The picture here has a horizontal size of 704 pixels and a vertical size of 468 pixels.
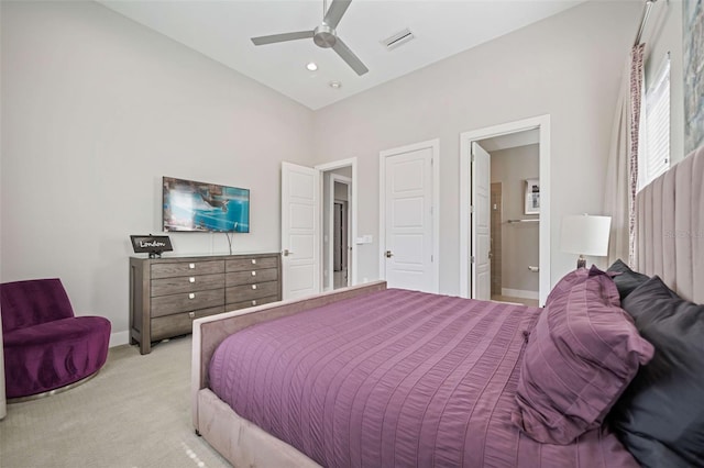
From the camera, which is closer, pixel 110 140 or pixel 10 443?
pixel 10 443

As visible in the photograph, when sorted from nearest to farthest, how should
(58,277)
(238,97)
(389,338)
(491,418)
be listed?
1. (491,418)
2. (389,338)
3. (58,277)
4. (238,97)

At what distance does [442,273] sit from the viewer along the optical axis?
11.7 feet

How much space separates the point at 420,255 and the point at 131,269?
3255 mm

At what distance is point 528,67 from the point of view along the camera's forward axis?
309 centimetres

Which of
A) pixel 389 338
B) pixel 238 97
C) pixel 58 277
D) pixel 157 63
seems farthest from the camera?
pixel 238 97

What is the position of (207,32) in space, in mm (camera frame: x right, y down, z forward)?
(-1608, -2245, 3246)

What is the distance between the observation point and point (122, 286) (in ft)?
9.81

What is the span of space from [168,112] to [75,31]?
3.06 feet

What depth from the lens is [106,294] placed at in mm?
2885

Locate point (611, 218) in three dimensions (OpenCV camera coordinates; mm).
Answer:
(2149, -132, 2422)

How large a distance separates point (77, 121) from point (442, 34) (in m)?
3.78

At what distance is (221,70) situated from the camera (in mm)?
3844

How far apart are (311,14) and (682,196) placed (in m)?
3.26

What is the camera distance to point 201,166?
362cm

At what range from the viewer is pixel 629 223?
2.17 metres

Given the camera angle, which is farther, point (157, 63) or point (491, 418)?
point (157, 63)

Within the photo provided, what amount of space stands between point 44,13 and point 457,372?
4.20 m

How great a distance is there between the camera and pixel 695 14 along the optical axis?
4.47ft

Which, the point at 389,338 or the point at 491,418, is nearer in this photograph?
the point at 491,418

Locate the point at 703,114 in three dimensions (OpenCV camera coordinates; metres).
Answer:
(1.52, -0.52, 1.26)

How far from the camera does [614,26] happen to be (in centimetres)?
264

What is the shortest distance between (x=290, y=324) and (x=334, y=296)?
2.22 feet
